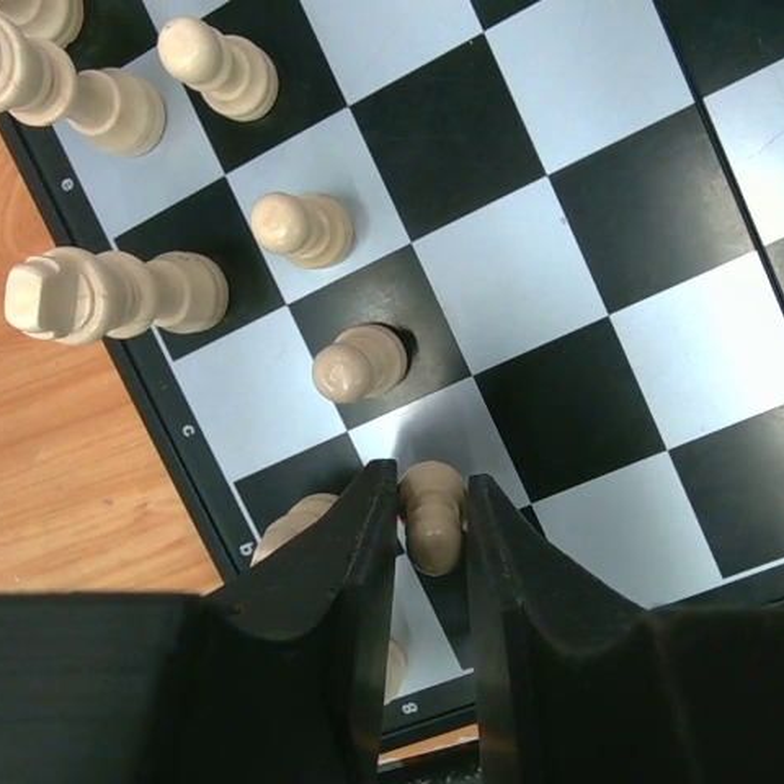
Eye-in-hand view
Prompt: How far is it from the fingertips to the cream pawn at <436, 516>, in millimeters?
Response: 18 mm

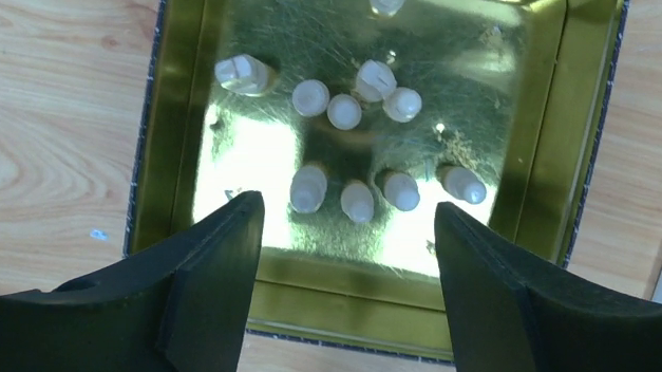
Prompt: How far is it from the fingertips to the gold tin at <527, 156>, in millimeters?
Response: 117 mm

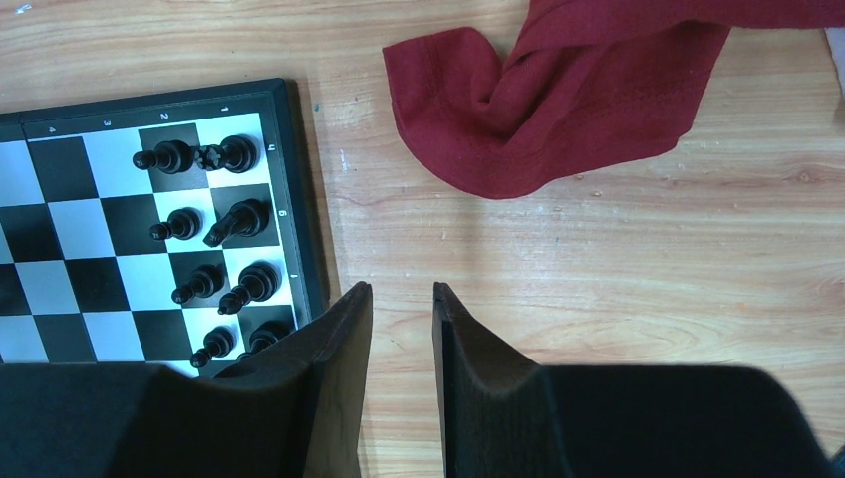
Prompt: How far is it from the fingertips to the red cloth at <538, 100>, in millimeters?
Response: 88 mm

